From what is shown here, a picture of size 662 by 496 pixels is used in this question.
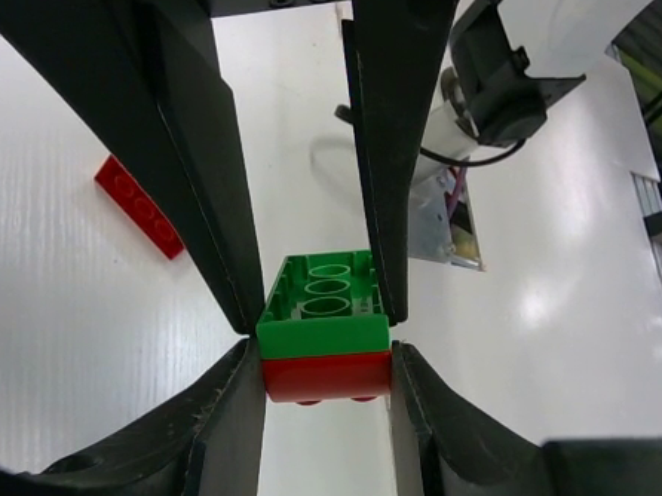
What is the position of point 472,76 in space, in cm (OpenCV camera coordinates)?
(9.6, -11.5, 39.4)

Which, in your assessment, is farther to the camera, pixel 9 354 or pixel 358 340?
pixel 9 354

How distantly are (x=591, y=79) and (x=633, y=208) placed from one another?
20.1cm

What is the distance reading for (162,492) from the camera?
66 millimetres

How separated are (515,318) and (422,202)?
5.53 inches

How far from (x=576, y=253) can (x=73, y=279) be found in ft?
1.721

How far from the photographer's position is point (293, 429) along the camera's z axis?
0.354 meters

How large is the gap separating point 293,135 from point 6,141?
0.193 m

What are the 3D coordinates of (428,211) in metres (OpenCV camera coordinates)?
(0.084, -0.031, 0.502)

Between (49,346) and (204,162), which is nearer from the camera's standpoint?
(204,162)

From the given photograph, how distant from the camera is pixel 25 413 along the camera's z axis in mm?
274

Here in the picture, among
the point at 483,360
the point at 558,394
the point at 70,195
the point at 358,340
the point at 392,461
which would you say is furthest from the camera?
the point at 558,394

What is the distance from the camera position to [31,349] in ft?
0.936

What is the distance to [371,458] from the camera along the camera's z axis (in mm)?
382

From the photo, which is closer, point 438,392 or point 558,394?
point 438,392

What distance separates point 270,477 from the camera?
33.4cm

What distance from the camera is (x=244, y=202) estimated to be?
14.7 cm

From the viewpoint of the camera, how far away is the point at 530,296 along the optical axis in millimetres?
552

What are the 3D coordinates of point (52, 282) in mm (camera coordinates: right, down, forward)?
(-143, 18, 302)

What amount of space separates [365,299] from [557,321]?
0.462 metres

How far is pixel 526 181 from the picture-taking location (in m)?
0.622

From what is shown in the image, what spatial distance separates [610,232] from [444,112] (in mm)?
395

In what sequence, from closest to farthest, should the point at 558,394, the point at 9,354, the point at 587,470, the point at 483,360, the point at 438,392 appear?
the point at 587,470
the point at 438,392
the point at 9,354
the point at 483,360
the point at 558,394
